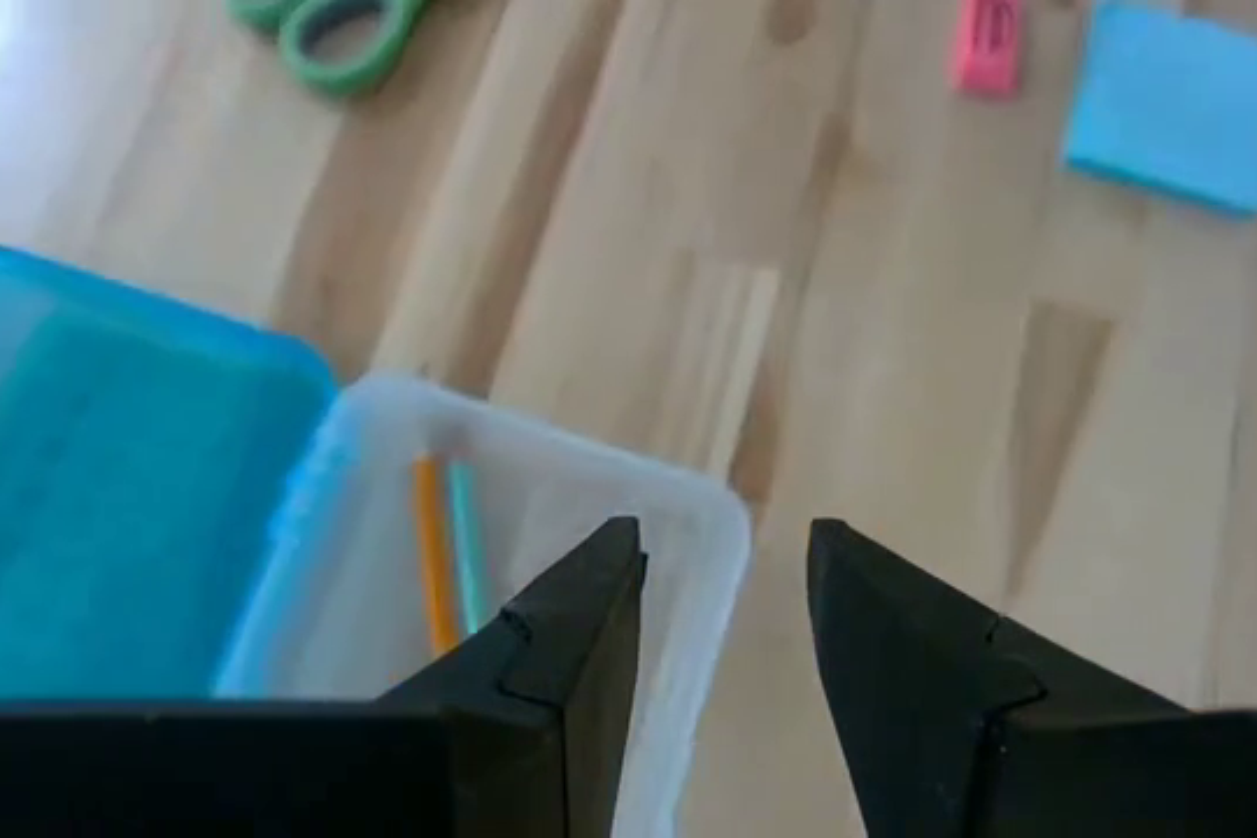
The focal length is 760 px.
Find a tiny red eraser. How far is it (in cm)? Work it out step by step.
Position in the image: (985, 43)
Edge pixels: (955, 45), (1018, 49)
Apparent size = √((1018 - 955)² + (49 - 45)²) = 63 px
Actual size ≈ 2.6 cm
Distance from the camera = focal length × actual size / apparent size = 760 × 2.6 / 63 = 31.4 cm
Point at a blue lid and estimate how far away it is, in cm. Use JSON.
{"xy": [122, 410], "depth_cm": 26.7}
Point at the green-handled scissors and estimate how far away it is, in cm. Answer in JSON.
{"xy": [350, 77], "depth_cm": 28.9}
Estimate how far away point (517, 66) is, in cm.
29.8
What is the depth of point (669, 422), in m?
0.279
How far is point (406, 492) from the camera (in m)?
0.265
